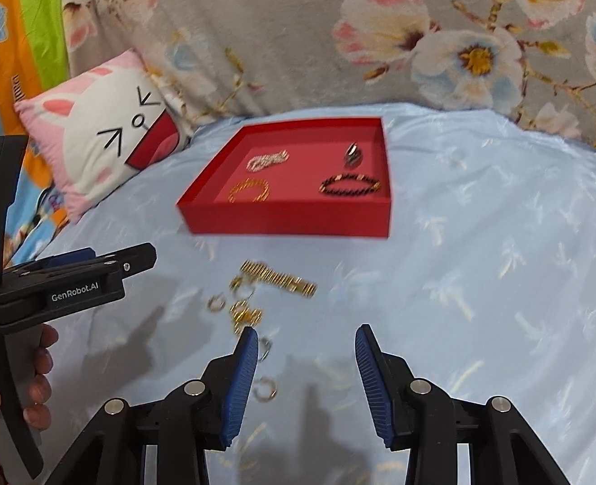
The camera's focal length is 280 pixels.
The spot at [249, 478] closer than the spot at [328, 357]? yep
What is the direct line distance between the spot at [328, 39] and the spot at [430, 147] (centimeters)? 27.7 centimetres
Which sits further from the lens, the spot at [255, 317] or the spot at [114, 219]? the spot at [114, 219]
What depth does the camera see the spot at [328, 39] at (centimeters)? 42.0 centimetres
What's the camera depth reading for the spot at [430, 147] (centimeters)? 39.5 centimetres
